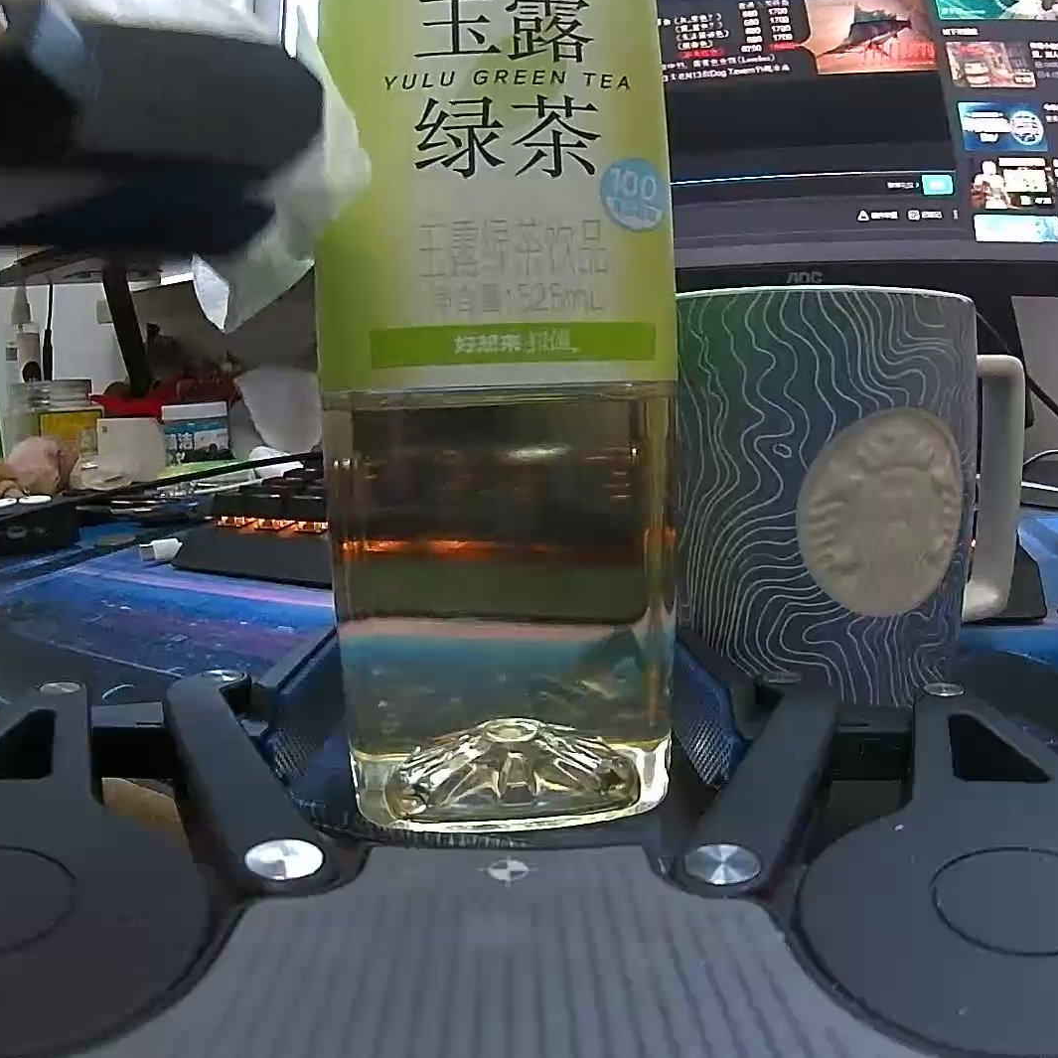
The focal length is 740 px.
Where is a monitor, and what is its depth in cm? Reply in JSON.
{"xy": [926, 74], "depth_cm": 35.4}
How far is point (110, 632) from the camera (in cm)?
22.6
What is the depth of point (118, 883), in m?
0.048
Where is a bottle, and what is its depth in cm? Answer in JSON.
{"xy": [496, 288], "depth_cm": 9.7}
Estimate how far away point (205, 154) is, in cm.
7.4
